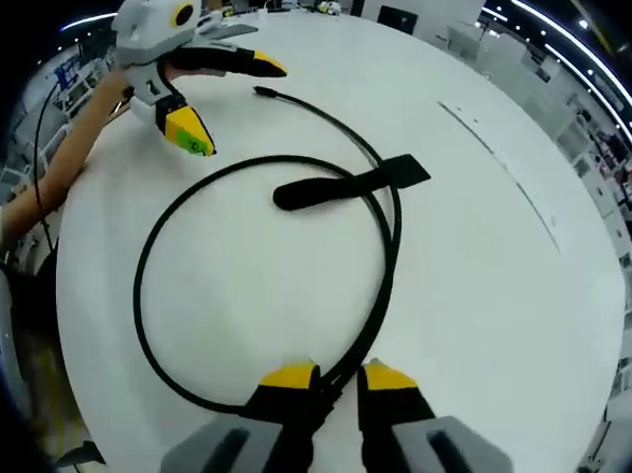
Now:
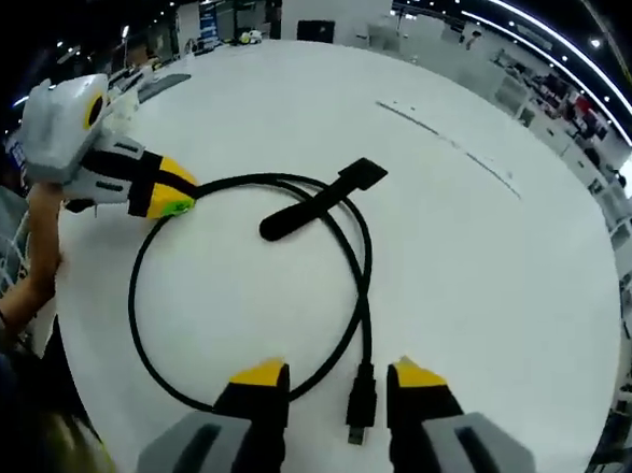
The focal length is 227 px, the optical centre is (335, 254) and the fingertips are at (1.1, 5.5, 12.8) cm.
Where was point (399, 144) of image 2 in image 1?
[452, 152]
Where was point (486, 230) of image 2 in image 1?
[512, 270]
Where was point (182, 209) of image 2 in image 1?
[197, 150]
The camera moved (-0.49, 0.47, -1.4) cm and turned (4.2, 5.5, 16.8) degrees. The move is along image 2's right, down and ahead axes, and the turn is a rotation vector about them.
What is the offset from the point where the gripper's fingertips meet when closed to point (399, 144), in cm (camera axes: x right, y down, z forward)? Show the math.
In image 1: (452, 152)
Lens distortion: too large to triangulate
Estimated depth ≈ 26.3 cm
Right of the camera ≈ 8.4 cm
Down from the camera ≈ -14.4 cm
From the fingertips = (right, down, depth) - fingertips = (8.4, -14.4, 26.3) - (1.1, 5.5, 12.8) = (7.3, -19.9, 13.5) cm
Between the fingers? no
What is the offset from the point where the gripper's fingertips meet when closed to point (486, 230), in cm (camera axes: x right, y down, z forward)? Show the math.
In image 1: (512, 270)
Lens distortion: too large to triangulate
Estimated depth ≈ 20.6 cm
Right of the camera ≈ 16.3 cm
Down from the camera ≈ -2.6 cm
From the fingertips = (right, down, depth) - fingertips = (16.3, -2.6, 20.6) - (1.1, 5.5, 12.8) = (15.2, -8.1, 7.8) cm
Between the fingers? no
